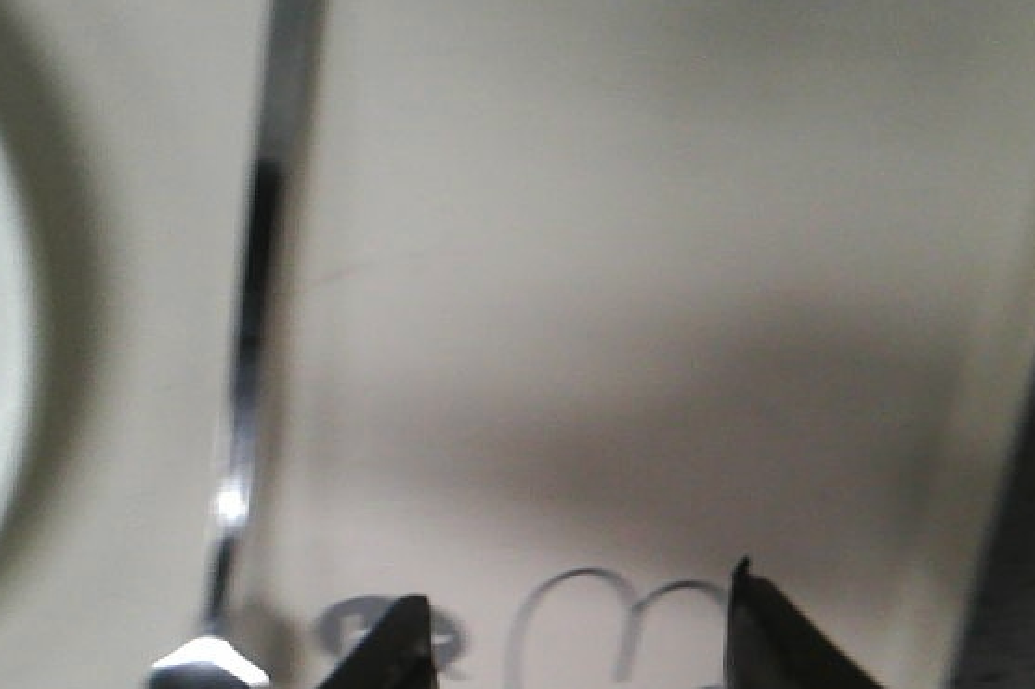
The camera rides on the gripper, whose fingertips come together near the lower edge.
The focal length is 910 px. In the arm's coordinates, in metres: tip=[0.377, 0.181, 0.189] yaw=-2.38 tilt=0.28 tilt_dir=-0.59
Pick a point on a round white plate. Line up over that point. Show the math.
Round white plate: pixel (8, 426)
Spot straight below the gripper: (608, 529)
Gap right in the image ≈ -0.116 m
Gap up in the image ≈ 0.025 m
Image right, in the arm's axes = (cos(yaw), sin(yaw)) = (cos(-2.38), sin(-2.38)) = (-0.724, -0.690)
Image up, in the arm's axes = (-sin(yaw), cos(yaw)) = (0.690, -0.724)
Move = gap right × image right + gap up × image up = -0.116 × (-0.724, -0.690) + 0.025 × (0.690, -0.724) = (0.101, 0.062) m
Goal = tip + move = (0.377, 0.181) + (0.101, 0.062) = (0.478, 0.243) m
Distance to move = √(0.101² + 0.062²) = 0.119 m
Lined up already (within 0.02 m)? 0.119 ≥ 0.02, so no
